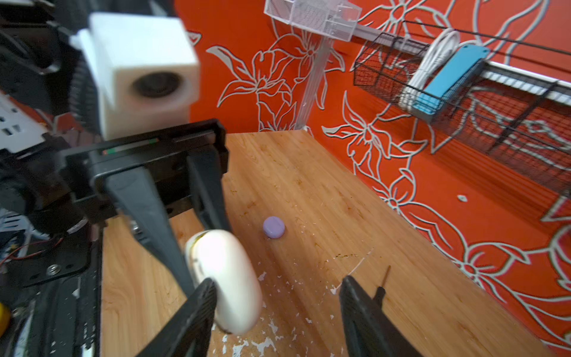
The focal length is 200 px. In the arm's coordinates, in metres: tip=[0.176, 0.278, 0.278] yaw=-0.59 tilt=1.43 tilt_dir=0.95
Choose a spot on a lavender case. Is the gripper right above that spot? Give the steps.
Lavender case: pixel (274, 228)
Where the gripper would land: (266, 310)
Gap right in the picture ≈ 0.051 m
Gap up in the picture ≈ 0.244 m
Picture right, in the arm's axes = (cos(yaw), sin(yaw)) = (cos(-0.59), sin(-0.59)) = (0.831, -0.556)
Picture up, in the arm's axes = (-sin(yaw), cos(yaw)) = (0.556, 0.831)
Move = gap right · picture right + gap up · picture up = 0.051 · (0.831, -0.556) + 0.244 · (0.556, 0.831) = (0.178, 0.174) m
Goal = tip + move = (0.176, 0.278) + (0.178, 0.174) = (0.354, 0.452) m
Length of the move = √(0.178² + 0.174²) = 0.249 m
Lined up (within 0.02 m)? 0.249 ≥ 0.02, so no
